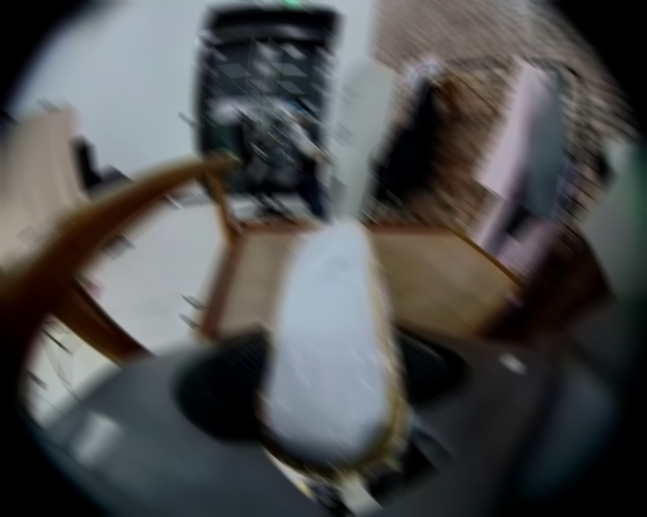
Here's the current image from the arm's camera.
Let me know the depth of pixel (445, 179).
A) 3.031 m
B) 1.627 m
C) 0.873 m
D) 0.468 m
C) 0.873 m
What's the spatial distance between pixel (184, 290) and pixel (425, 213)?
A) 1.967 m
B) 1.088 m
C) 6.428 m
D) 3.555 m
A) 1.967 m
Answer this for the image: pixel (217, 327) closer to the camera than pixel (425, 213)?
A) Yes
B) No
A) Yes
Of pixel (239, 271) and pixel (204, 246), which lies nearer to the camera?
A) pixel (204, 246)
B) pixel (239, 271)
B) pixel (239, 271)
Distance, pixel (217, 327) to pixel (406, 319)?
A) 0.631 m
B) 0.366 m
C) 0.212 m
C) 0.212 m
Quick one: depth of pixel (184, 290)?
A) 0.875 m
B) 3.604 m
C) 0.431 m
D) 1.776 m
A) 0.875 m
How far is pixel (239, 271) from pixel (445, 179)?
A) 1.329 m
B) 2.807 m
A) 1.329 m
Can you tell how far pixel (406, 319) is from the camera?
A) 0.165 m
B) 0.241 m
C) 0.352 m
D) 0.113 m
A) 0.165 m
